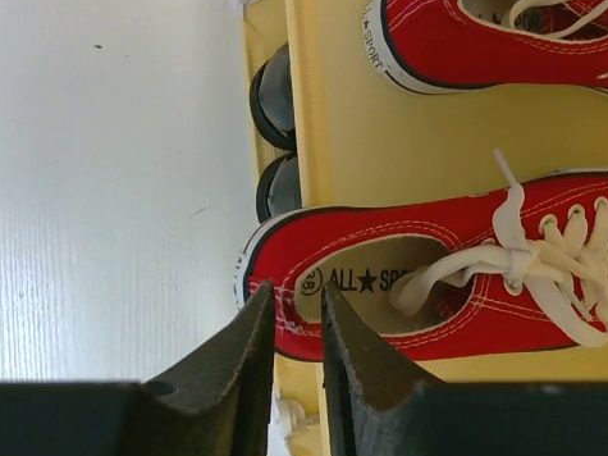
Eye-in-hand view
What's the distance between the spot at pixel (498, 176) and the spot at pixel (337, 55)?
Options: 10.2 centimeters | 6.9 centimeters

10.2 centimeters

Between the spot at pixel (481, 279) and the spot at pixel (192, 387), how far is it?
Options: 27.4 centimeters | 15.6 centimeters

15.6 centimeters

Measure how far the spot at pixel (92, 252) and the spot at pixel (314, 314) are from each other.
Options: 24.2 centimeters | 49.3 centimeters | 11.9 centimeters | 100.4 centimeters

24.2 centimeters

